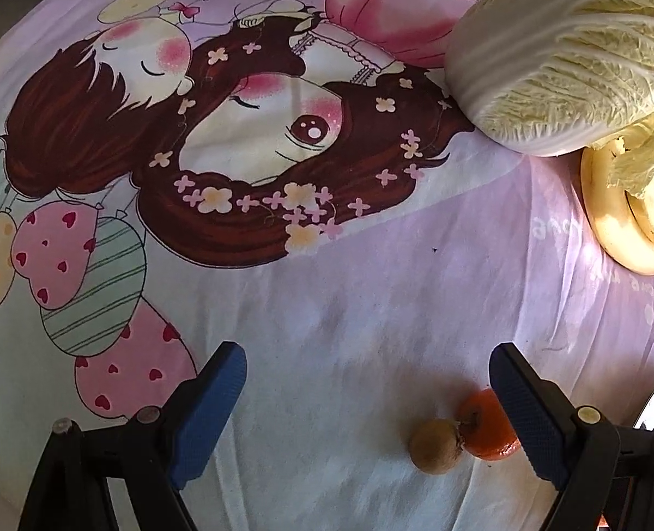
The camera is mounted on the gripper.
Say how much deeper the spot at pixel (409, 21) sits than the spot at pixel (328, 235). In cm, please. 5.4 cm
What's the z-distance of the spot at pixel (283, 502) from the camera, in cm? 12.4 cm
Give me the depth of the spot at pixel (465, 35). In cm, please. 14.2 cm
Does the gap between the lens and the spot at pixel (307, 307) exceed 30 cm? Nope
Work out how far the spot at pixel (328, 235) is from the spot at pixel (409, 21). In cm, please. 20.1 cm
Depth estimate for the spot at pixel (155, 290), please. In cm, please. 14.0 cm
